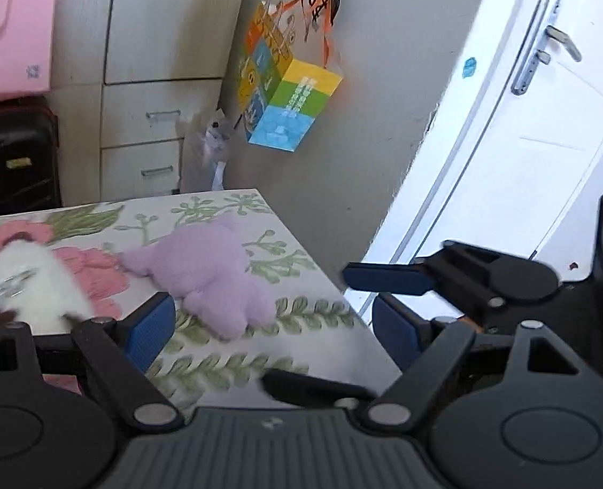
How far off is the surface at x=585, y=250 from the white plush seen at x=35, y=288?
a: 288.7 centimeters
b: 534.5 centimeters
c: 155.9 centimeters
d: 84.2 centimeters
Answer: c
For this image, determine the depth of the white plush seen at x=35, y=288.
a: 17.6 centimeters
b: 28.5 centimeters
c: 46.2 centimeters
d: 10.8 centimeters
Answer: a
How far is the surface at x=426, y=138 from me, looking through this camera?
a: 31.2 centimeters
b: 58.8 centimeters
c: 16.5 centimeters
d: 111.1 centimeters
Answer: b
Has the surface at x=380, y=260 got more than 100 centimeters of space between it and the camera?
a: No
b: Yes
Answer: a
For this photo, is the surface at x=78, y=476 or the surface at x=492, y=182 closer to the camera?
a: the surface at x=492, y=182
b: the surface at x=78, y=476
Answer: b
